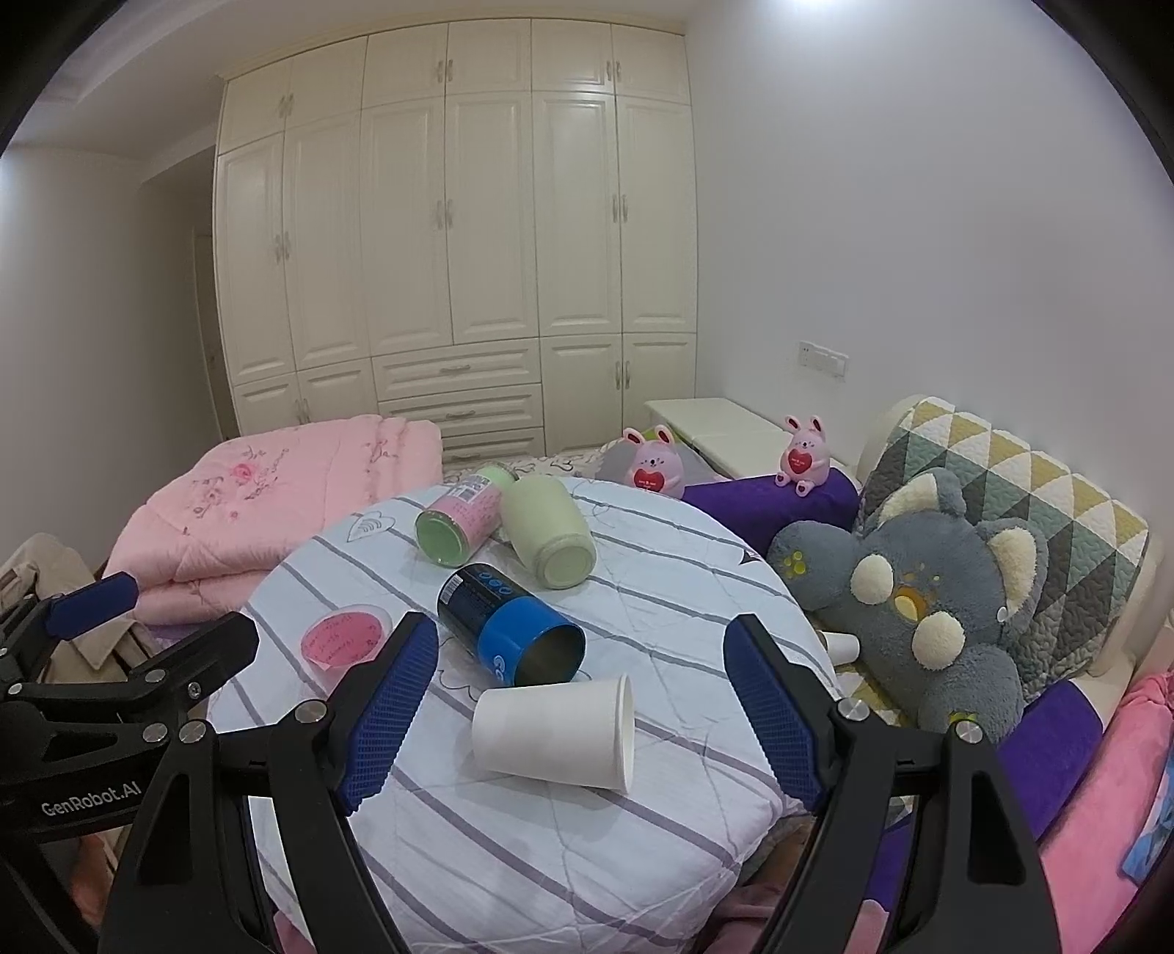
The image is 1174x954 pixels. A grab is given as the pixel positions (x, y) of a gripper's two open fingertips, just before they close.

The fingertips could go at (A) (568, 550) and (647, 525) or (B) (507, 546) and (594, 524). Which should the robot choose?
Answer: B

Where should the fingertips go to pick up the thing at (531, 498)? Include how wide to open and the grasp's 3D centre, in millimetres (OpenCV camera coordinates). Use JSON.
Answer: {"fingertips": [[504, 540], [591, 521]], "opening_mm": 89, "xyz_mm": [-29, 28, 434]}

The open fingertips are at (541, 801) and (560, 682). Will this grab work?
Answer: Yes

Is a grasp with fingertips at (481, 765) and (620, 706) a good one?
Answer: No

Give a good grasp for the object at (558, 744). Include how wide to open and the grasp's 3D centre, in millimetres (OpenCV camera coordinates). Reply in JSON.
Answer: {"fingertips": [[536, 804], [568, 680]], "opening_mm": 89, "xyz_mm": [-15, 133, 232]}

